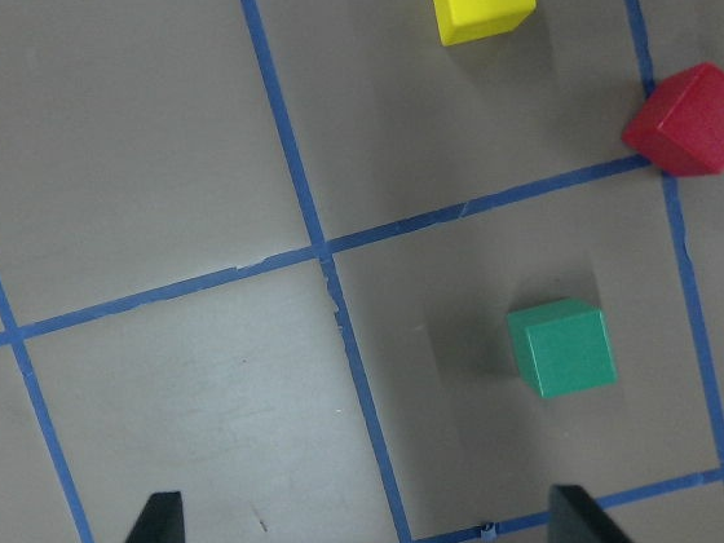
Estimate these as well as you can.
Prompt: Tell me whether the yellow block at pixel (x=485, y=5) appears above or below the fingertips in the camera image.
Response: Above.

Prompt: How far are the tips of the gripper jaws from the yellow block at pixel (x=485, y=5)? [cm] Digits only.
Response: 30.5

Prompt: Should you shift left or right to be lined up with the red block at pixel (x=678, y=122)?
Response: right

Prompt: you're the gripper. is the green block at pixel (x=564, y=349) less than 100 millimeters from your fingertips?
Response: No.

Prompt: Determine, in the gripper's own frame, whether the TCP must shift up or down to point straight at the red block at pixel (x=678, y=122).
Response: up

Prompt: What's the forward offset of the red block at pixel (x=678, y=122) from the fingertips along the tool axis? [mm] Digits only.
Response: 213

